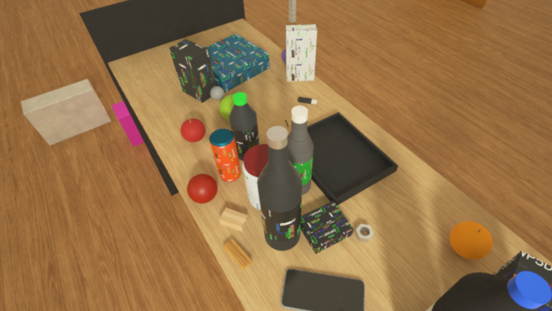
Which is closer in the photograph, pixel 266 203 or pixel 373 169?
pixel 266 203

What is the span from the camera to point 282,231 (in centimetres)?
59.7

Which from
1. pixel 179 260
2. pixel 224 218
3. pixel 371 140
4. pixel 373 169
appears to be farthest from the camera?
pixel 179 260

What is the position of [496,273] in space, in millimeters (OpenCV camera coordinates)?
(349, 187, 505)

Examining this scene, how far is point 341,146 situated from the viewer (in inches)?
32.92

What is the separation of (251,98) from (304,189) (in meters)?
0.379

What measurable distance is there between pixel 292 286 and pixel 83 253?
1.358 m

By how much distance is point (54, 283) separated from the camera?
1.468m

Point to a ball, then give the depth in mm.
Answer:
[202,188], 697 mm

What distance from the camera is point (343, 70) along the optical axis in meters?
2.437

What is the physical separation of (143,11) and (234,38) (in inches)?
12.47

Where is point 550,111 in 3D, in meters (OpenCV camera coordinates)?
(1.780, -0.288, 2.064)

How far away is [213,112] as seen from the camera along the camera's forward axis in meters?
0.946

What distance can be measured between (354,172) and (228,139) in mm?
314

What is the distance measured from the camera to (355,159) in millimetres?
805

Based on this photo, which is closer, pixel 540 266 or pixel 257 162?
pixel 540 266

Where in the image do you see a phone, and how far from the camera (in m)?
(323,295), 0.592 m

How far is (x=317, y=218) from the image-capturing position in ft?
2.211

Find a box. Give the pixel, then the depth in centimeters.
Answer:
[300, 52], 95.2 centimeters

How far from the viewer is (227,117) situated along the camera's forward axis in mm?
883
